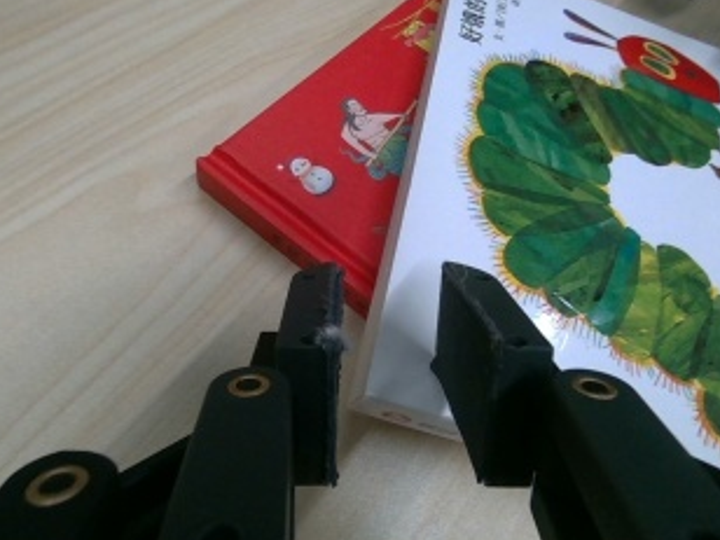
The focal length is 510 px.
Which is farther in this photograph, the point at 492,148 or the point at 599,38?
the point at 599,38

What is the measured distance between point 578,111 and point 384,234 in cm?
7.9

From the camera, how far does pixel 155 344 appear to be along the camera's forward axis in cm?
12.5

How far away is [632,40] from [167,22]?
0.171 m

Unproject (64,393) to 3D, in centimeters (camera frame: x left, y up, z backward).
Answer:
(6.8, -2.9, -11.5)

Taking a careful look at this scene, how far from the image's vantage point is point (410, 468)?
0.126 metres

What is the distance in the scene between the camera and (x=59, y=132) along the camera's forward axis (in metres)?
0.144

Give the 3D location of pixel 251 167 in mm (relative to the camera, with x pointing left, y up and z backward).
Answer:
(31, 29, -141)

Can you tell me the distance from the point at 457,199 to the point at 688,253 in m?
0.075

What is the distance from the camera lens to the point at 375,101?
164 mm

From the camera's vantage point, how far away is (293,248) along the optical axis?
139 mm

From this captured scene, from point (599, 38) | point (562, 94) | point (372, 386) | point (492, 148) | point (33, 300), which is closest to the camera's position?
point (372, 386)

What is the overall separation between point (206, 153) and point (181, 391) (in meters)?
0.072

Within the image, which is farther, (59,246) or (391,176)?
(391,176)

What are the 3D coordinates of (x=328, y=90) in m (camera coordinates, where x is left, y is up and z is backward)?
(0.010, 0.057, -0.161)

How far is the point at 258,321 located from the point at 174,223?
0.122 feet

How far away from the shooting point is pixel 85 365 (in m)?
0.118

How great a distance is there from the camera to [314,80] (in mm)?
162

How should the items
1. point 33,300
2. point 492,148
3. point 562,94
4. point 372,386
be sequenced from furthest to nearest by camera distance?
1. point 562,94
2. point 492,148
3. point 33,300
4. point 372,386

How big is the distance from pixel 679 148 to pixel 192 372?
0.166 meters

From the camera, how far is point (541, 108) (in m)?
0.161

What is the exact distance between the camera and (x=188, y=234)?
13.9 cm

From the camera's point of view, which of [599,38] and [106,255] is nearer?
[106,255]
